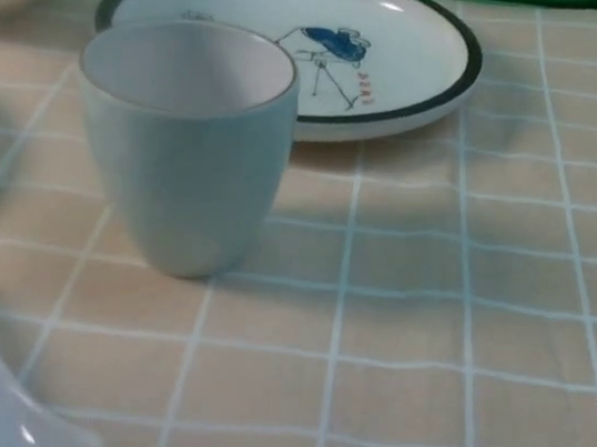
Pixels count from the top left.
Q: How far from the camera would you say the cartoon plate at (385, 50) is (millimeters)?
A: I'd say 542 mm.
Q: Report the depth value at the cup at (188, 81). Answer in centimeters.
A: 38.2 cm or so.
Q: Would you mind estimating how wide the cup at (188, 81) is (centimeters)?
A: Looks like 6.7 cm.
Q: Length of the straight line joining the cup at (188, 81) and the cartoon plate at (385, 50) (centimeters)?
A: 17.9 cm or so.
